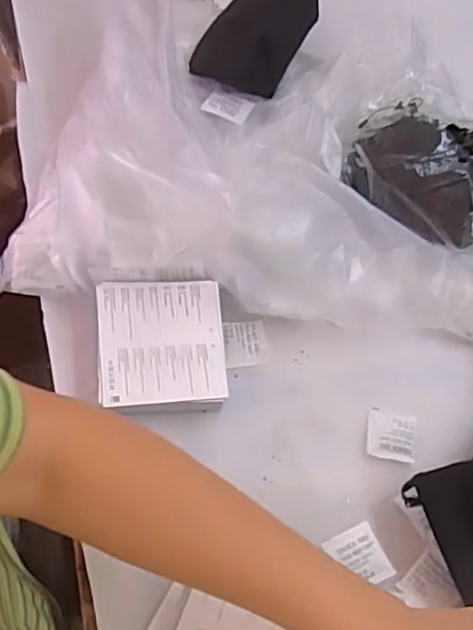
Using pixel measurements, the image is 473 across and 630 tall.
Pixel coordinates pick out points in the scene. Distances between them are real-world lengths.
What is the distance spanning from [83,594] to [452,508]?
0.864 ft

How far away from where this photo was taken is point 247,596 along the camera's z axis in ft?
1.051

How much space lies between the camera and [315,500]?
448mm

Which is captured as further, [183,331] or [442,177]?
[442,177]

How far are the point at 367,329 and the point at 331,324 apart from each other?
0.030m

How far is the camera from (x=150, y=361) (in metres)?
0.464

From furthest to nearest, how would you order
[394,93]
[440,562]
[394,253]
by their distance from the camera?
1. [394,93]
2. [394,253]
3. [440,562]

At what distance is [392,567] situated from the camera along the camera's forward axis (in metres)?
0.430

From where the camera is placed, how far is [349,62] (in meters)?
0.580

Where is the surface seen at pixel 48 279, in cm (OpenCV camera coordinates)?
(-14.5, -2.6, 48.9)

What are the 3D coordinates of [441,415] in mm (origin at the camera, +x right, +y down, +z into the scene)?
(167, 82, 493)

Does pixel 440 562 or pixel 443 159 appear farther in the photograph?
pixel 443 159

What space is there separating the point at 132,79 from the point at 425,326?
12.57 inches

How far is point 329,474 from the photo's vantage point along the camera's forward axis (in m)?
0.461

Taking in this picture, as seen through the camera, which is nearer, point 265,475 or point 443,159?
point 265,475

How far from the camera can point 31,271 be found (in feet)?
1.593

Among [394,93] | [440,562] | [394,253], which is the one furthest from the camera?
[394,93]

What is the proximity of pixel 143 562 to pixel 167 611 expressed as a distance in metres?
0.100

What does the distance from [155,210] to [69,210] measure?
69 millimetres

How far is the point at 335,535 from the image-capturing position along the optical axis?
43.6cm

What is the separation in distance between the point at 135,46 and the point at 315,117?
15.9 cm

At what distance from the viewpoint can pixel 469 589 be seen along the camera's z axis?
1.384 feet

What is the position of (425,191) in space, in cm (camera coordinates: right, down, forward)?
(16.0, -10.4, 53.2)
